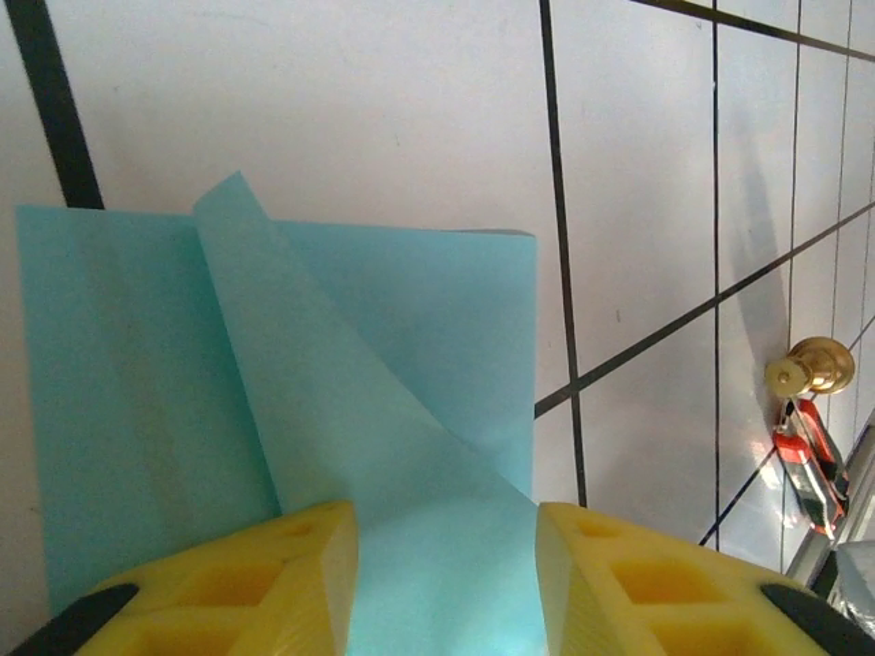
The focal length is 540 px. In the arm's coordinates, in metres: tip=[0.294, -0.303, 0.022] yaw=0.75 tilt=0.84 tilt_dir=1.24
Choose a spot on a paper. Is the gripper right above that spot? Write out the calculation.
Paper: pixel (383, 356)
Spot straight below the gripper: (407, 511)
Error right in the picture ~ -0.002 m
Error up in the picture ~ 0.029 m
Picture right, in the arm's axes = (cos(yaw), sin(yaw)) = (cos(0.75), sin(0.75)) = (0.732, 0.682)
Picture up, in the arm's axes = (-sin(yaw), cos(yaw)) = (-0.682, 0.732)
Move = error right * picture right + error up * picture up = -0.002 * (0.732, 0.682) + 0.029 * (-0.682, 0.732) = (-0.021, 0.020) m
Target = tip + move = (0.294, -0.303) + (-0.021, 0.020) = (0.273, -0.283) m
Distance to move = sqrt((-0.021)**2 + 0.020**2) = 0.029 m
Lined up (within 0.02 m)? 0.029 >= 0.02, so no
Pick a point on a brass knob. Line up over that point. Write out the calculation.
Brass knob: pixel (807, 366)
Spot straight below the gripper: (407, 511)
Error right in the picture ~ 0.236 m
Error up in the picture ~ 0.001 m
Picture right, in the arm's axes = (cos(yaw), sin(yaw)) = (cos(0.75), sin(0.75)) = (0.732, 0.682)
Picture up, in the arm's axes = (-sin(yaw), cos(yaw)) = (-0.682, 0.732)
Move = error right * picture right + error up * picture up = 0.236 * (0.732, 0.682) + 0.001 * (-0.682, 0.732) = (0.172, 0.162) m
Target = tip + move = (0.294, -0.303) + (0.172, 0.162) = (0.466, -0.141) m
Distance to move = sqrt(0.172**2 + 0.162**2) = 0.236 m
Lined up to begin with (within 0.02 m)? 0.236 >= 0.02, so no
